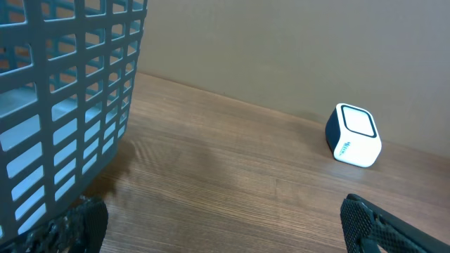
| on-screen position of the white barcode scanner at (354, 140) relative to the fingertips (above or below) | Above. |
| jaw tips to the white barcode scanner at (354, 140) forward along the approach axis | 13 inches. |
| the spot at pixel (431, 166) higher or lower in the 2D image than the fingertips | Higher. |
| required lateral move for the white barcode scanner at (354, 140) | Right. |
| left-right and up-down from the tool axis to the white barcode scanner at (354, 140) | Right by 10 inches and down by 6 inches. |
